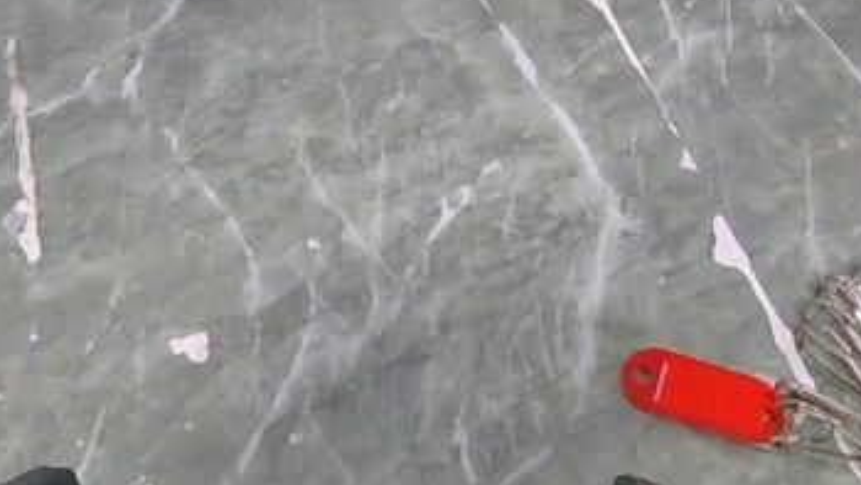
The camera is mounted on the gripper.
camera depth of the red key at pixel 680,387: 11.3 in
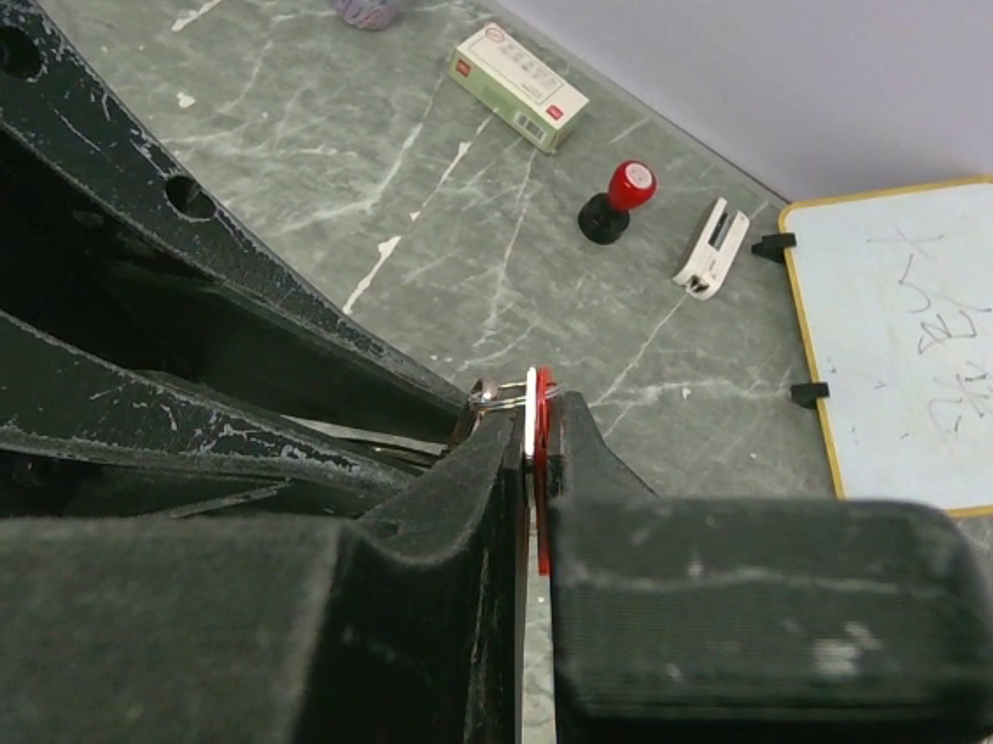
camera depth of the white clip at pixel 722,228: 24.5 in
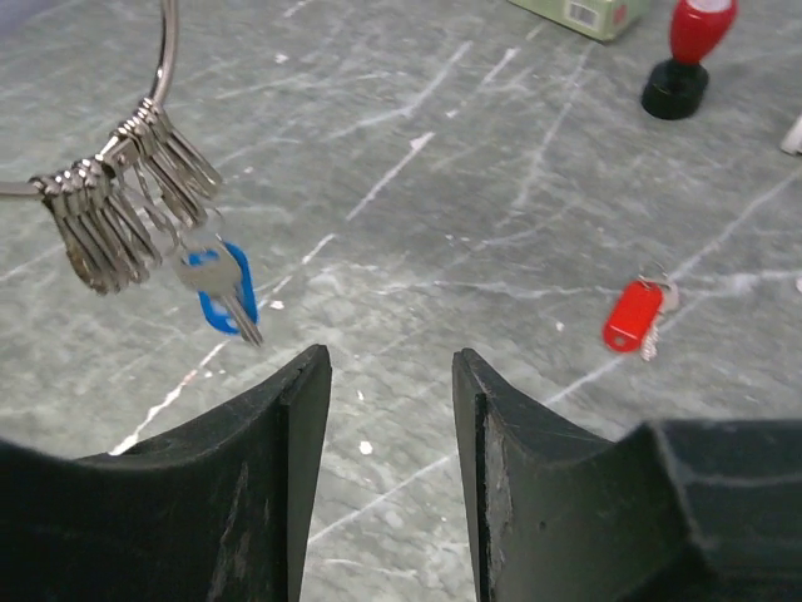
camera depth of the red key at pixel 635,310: 11.1 in
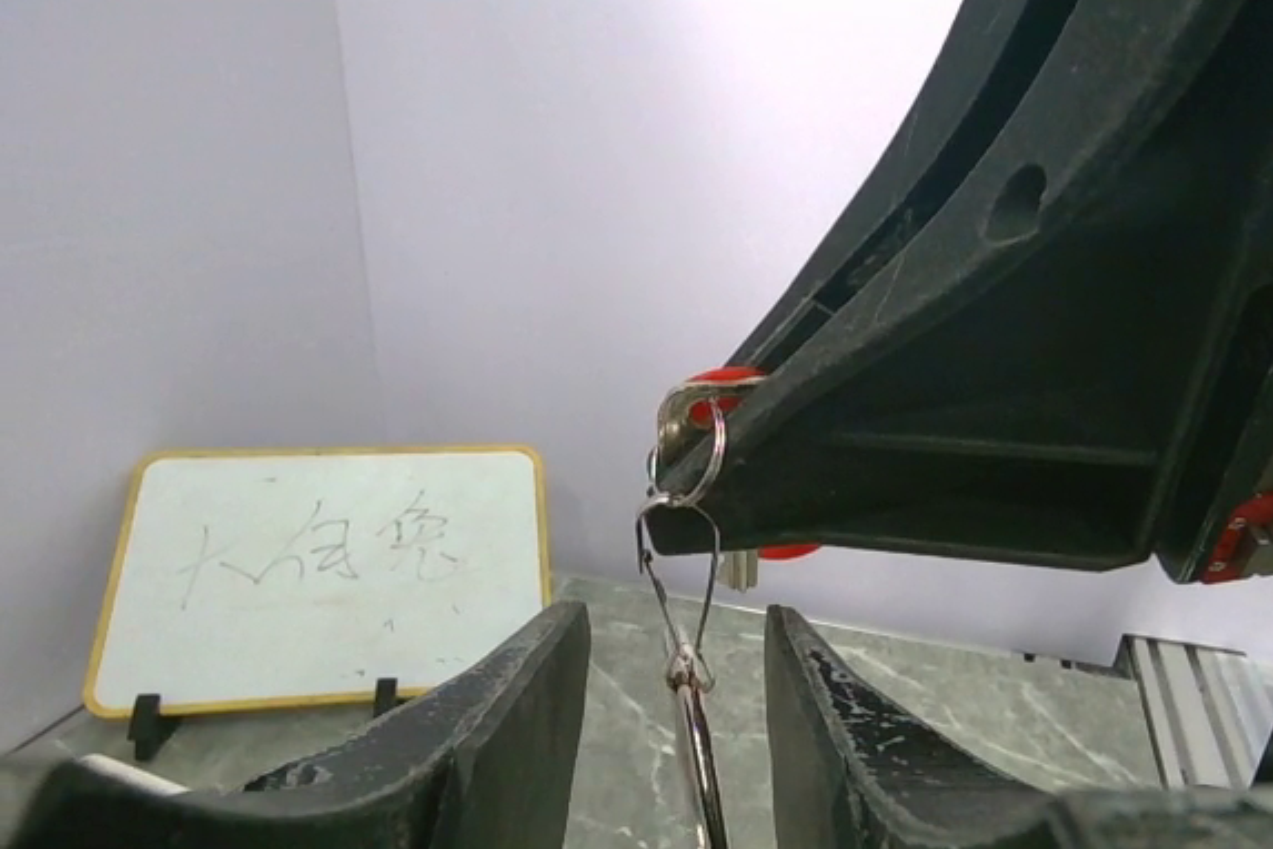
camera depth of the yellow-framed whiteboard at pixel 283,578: 24.3 in
